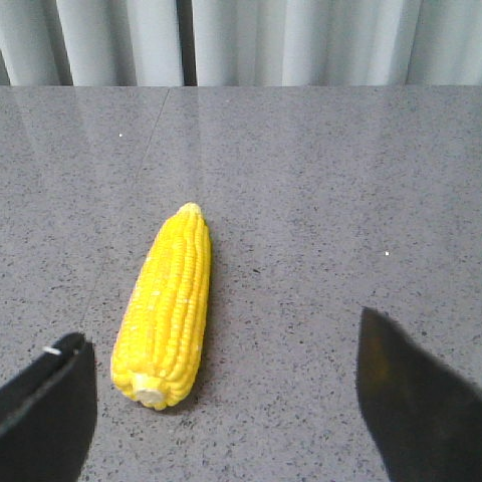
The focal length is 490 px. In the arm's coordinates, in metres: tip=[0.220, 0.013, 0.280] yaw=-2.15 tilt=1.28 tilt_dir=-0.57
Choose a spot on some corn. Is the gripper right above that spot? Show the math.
Corn: at (157, 348)
Where the gripper would land: below the image
Error right in the image ≈ -0.047 m
Error up in the image ≈ 0.104 m
Image right, in the arm's axes = (cos(yaw), sin(yaw)) = (cos(-2.15), sin(-2.15)) = (-0.547, -0.837)
Image up, in the arm's axes = (-sin(yaw), cos(yaw)) = (0.837, -0.547)
Move = error right * image right + error up * image up = -0.047 * (-0.547, -0.837) + 0.104 * (0.837, -0.547) = (0.113, -0.018) m
Goal = tip + move = (0.220, 0.013) + (0.113, -0.018) = (0.333, -0.005) m
Distance to move = sqrt(0.113^2 + (-0.018)^2) = 0.114 m
Lined up (within 0.02 m)? 0.114 >= 0.02, so no
